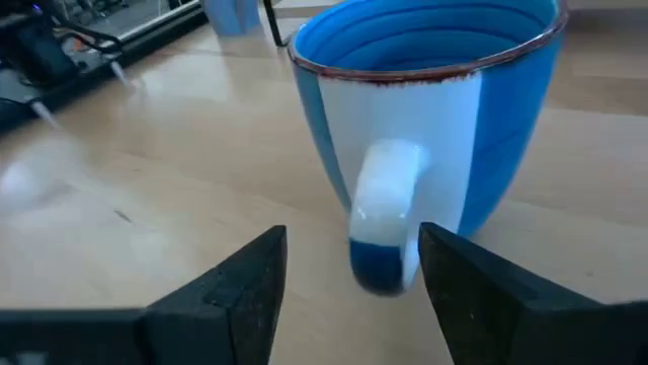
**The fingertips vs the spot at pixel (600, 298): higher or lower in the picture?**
higher

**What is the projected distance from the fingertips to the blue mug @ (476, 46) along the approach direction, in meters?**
0.06 m

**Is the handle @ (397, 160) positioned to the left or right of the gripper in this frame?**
right

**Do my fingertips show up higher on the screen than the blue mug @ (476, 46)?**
no

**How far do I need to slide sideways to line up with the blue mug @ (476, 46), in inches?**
right by 2 in

